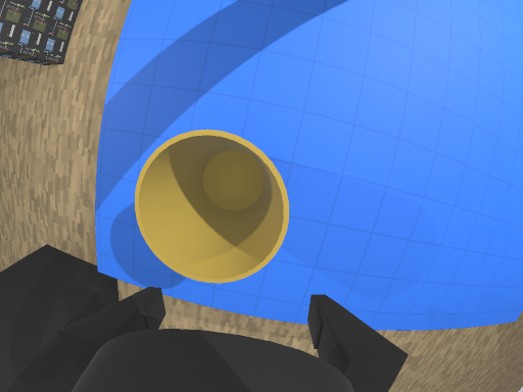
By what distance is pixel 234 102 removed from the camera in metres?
0.222

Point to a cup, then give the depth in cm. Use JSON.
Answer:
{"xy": [211, 206], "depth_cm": 23.3}

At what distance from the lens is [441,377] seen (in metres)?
1.297

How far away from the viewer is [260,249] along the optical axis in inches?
6.16

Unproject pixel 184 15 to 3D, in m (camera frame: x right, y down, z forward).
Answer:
(-0.076, -0.178, 0.202)

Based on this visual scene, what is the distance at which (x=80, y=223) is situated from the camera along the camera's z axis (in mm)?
1075

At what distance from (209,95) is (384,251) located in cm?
23.9

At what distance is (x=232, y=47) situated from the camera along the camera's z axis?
0.209m

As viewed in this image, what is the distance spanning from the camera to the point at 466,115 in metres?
0.212

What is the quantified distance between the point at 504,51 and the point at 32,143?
5.808 feet

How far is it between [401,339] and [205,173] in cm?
154.9

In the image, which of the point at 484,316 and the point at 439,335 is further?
the point at 439,335

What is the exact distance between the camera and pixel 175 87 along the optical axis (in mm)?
219

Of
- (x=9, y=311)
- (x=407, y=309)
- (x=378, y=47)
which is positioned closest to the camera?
(x=378, y=47)

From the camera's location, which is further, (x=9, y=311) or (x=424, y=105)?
(x=9, y=311)

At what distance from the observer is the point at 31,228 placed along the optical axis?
1104 mm

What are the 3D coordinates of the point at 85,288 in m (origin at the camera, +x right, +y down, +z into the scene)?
(-0.811, 0.426, 0.931)

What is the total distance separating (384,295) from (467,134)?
8.32 inches
